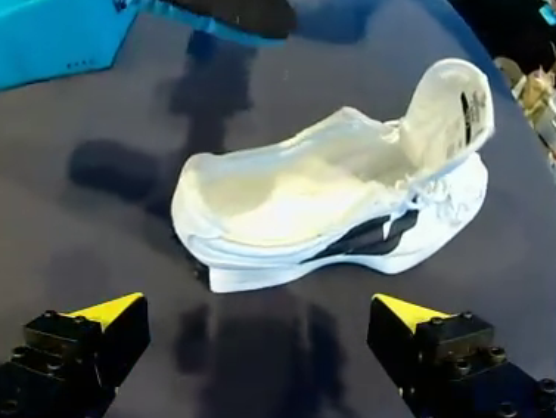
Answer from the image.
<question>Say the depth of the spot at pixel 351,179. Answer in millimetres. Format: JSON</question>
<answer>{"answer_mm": 274}</answer>
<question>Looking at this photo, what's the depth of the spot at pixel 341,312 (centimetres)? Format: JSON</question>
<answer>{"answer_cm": 25.3}</answer>
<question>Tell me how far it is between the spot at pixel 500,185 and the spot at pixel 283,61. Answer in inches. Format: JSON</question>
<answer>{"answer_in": 12.7}</answer>
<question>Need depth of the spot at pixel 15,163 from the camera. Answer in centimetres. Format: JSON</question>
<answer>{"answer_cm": 28.7}</answer>
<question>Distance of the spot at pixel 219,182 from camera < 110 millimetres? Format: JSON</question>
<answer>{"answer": false}</answer>
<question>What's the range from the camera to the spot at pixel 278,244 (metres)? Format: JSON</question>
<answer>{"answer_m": 0.188}</answer>
